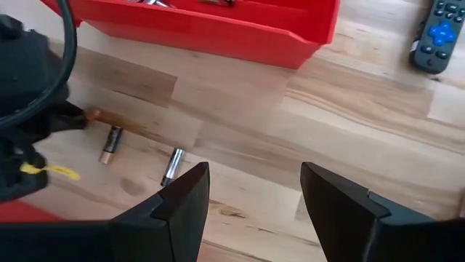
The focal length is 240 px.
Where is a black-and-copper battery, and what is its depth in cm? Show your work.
Pixel: (115, 134)
Opposite edges: (104, 163), (118, 126)
Size in pixels = √((118 - 104)² + (163 - 126)²) = 40 px
True size ≈ 4.9 cm
Depth = focal length × true size / size in pixels = 240 × 4.9 / 40 = 29.4 cm
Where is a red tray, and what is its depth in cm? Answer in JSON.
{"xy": [272, 32], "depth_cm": 20.0}
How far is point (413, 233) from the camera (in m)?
0.048
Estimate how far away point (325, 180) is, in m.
0.084
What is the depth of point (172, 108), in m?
0.304
